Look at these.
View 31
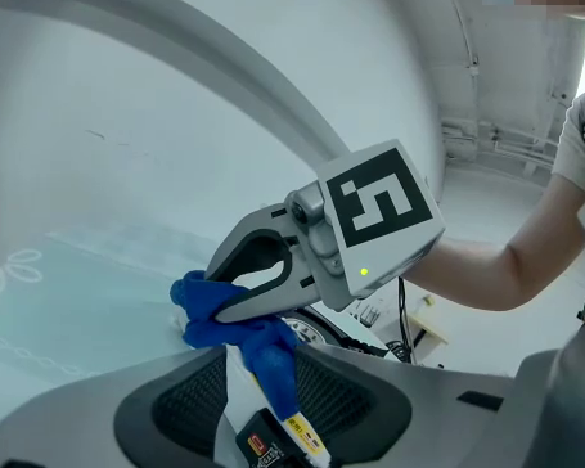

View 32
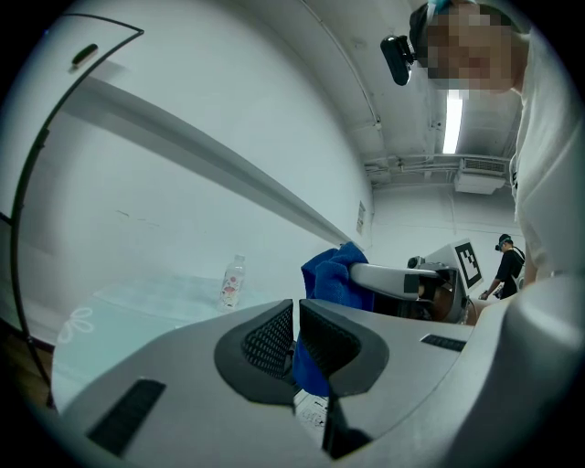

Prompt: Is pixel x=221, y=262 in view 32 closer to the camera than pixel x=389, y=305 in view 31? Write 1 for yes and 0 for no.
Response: 1

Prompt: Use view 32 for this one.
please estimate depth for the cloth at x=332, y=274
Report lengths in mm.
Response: 119 mm

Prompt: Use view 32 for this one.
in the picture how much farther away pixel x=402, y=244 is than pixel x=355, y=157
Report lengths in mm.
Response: 304 mm

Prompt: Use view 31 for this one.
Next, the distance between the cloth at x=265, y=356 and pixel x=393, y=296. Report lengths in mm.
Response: 2845 mm

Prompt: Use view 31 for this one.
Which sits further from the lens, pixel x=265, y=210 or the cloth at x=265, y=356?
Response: pixel x=265, y=210

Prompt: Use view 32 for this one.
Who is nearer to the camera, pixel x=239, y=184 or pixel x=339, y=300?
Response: pixel x=339, y=300

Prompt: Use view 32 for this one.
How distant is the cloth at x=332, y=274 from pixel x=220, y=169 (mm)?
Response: 894 mm

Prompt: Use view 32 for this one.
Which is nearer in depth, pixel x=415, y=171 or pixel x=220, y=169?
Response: pixel x=220, y=169

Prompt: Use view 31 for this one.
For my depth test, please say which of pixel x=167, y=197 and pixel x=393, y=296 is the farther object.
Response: pixel x=393, y=296

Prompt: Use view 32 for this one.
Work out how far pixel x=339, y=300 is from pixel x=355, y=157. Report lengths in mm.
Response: 2483 mm

